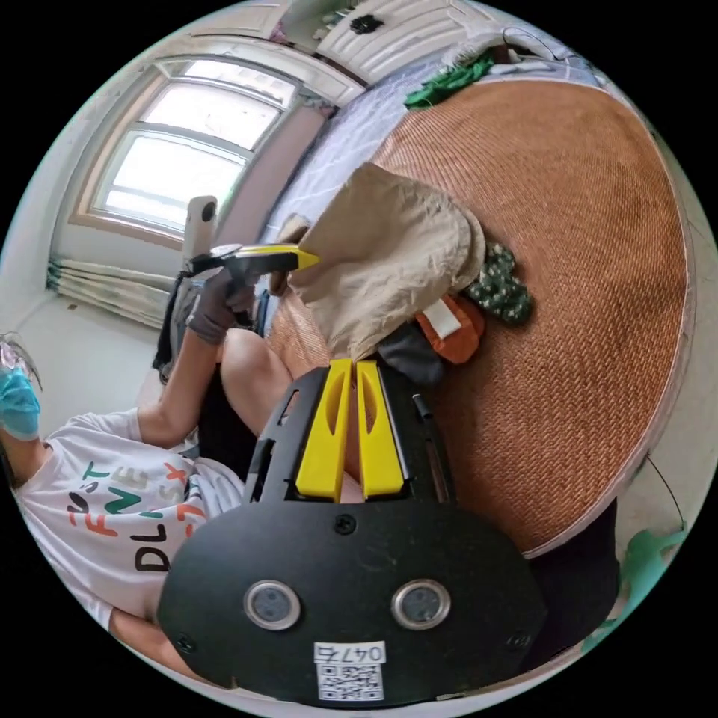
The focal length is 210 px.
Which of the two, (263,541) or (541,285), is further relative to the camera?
(541,285)

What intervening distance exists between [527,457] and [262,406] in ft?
1.29

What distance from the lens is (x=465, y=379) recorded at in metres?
0.18

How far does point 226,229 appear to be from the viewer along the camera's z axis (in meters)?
1.50

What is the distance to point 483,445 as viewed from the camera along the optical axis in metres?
0.16

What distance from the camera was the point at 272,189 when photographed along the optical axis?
4.732 feet

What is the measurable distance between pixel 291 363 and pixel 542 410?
1.446 ft

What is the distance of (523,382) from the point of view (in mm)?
145

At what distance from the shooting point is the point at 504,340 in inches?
6.44

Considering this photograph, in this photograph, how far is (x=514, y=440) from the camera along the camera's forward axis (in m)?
0.14

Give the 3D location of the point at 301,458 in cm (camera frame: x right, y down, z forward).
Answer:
(-2.1, 3.2, 6.7)

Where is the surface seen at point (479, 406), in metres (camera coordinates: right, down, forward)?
(0.103, 0.037, 0.169)

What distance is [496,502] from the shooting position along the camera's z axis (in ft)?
0.44

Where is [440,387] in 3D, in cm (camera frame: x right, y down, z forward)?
(7.7, 2.2, 20.1)

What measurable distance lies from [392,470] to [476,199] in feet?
1.02

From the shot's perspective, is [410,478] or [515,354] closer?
[410,478]

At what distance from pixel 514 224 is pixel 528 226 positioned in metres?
0.02

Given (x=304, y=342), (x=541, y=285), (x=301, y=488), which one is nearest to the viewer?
(x=301, y=488)

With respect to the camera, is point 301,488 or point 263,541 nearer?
point 263,541

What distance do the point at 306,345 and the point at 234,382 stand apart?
167 mm

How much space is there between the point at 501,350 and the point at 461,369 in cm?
4.2

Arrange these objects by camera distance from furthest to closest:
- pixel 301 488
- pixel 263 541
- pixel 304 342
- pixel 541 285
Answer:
pixel 304 342 → pixel 541 285 → pixel 301 488 → pixel 263 541

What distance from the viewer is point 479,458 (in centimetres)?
15.6
